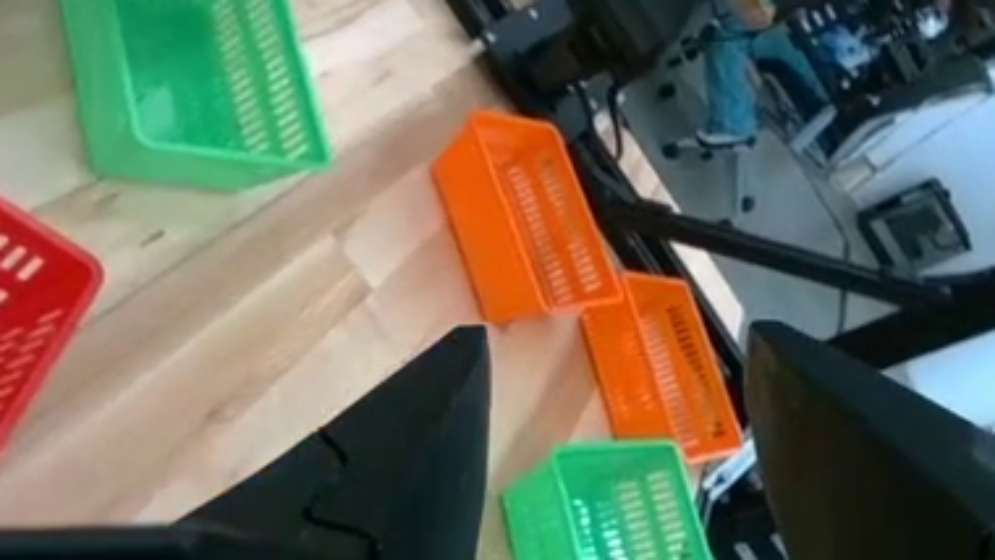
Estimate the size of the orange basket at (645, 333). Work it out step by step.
Actual span ~ 15.0 cm
Opposite edges: (623, 278), (688, 460)
Span in pixels = sqrt((688 - 623)**2 + (460 - 278)**2) = 193 px
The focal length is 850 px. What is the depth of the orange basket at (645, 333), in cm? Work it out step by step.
Distance = focal length * actual span / span in pixels = 850 * 15.0 / 193 = 66.1 cm
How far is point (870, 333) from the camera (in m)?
0.75
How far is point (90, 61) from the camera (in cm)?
39.8
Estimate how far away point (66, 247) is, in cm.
31.5
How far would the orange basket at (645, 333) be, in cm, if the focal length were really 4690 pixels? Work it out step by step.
Distance = focal length * actual span / span in pixels = 4690 * 15.0 / 193 = 364.5 cm
